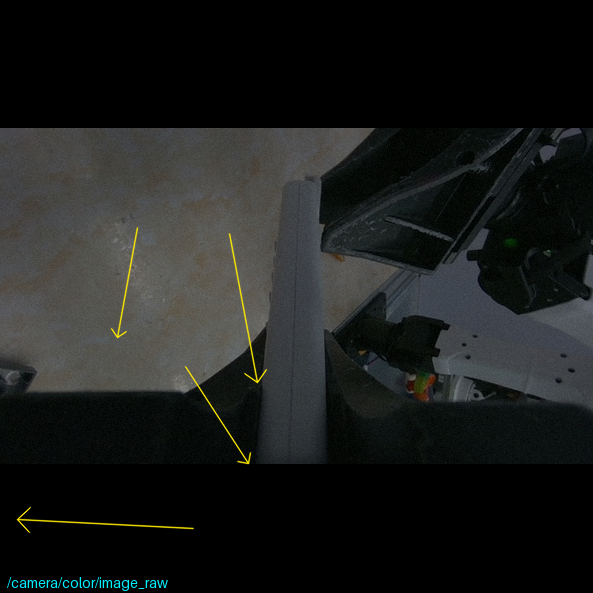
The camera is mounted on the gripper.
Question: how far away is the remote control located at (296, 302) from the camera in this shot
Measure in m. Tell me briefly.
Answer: Around 0.098 meters.

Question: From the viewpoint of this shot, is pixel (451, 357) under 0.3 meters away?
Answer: nope

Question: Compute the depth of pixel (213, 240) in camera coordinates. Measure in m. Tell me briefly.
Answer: Depth: 0.311 meters.

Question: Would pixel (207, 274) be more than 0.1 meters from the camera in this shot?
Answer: yep

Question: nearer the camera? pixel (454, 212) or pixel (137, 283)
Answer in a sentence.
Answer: That's pixel (454, 212).

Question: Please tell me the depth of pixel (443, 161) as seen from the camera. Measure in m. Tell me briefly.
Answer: Somewhere near 0.158 meters.

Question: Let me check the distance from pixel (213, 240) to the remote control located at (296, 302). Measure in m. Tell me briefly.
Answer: ~0.234 meters

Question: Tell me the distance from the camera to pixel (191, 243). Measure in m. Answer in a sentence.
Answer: It's roughly 0.293 meters from the lens.

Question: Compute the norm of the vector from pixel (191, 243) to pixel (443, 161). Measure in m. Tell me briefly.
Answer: 0.215 meters or so.

